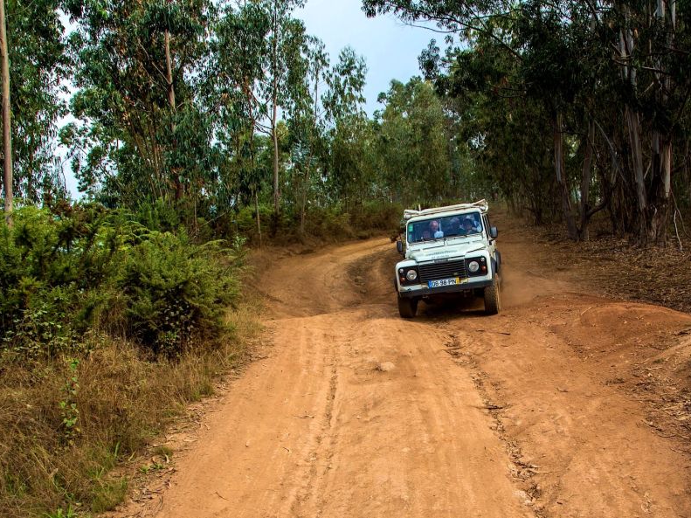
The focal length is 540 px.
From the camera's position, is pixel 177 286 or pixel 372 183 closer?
pixel 177 286

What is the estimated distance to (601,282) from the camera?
42.0 feet

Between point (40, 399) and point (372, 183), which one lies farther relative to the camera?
point (372, 183)

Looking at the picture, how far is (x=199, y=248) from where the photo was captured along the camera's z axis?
32.1ft

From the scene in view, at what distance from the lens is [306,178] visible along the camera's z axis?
27727mm

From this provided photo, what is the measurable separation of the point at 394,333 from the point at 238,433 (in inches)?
156

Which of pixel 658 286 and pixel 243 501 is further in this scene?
pixel 658 286

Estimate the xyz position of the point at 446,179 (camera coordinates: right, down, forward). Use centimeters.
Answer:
(755, -591, 3983)

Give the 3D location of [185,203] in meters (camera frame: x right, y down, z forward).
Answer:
(-5.26, -1.82, 18.11)

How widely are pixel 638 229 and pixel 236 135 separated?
1504 cm

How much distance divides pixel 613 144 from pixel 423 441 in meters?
17.6

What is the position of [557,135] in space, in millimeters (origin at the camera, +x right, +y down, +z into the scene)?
(7889, -4578, 19694)

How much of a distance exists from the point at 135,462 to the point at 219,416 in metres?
1.11

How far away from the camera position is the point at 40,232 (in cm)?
689

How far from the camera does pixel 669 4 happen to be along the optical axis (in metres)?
12.4

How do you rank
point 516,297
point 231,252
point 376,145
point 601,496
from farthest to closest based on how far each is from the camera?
point 376,145 > point 231,252 > point 516,297 > point 601,496

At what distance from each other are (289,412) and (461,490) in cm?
244

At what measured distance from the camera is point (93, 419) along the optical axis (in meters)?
5.21

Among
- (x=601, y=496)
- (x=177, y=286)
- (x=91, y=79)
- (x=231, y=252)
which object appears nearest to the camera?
(x=601, y=496)

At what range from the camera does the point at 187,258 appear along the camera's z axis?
877 cm

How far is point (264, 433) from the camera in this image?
5.42 m

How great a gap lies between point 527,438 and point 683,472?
1.26 m

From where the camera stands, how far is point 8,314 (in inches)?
250
